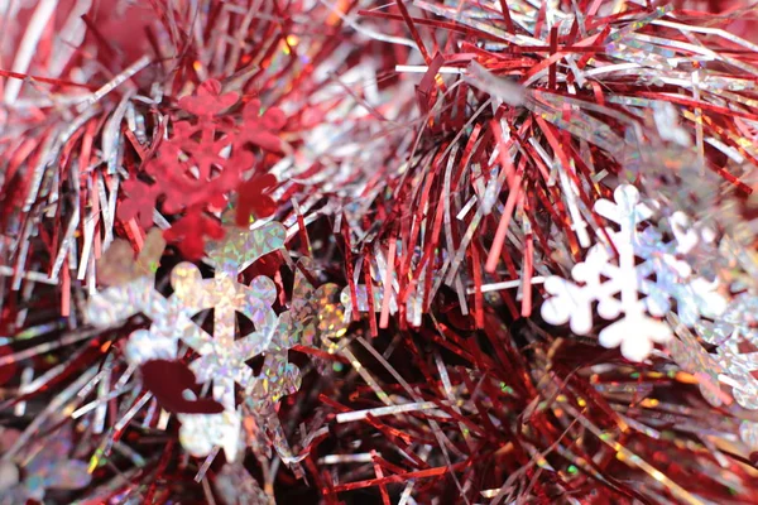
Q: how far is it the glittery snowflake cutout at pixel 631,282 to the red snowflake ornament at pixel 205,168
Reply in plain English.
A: The glittery snowflake cutout at pixel 631,282 and the red snowflake ornament at pixel 205,168 sit about 51 millimetres from each other.
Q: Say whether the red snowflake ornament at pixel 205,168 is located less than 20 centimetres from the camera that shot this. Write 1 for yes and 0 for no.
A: 1
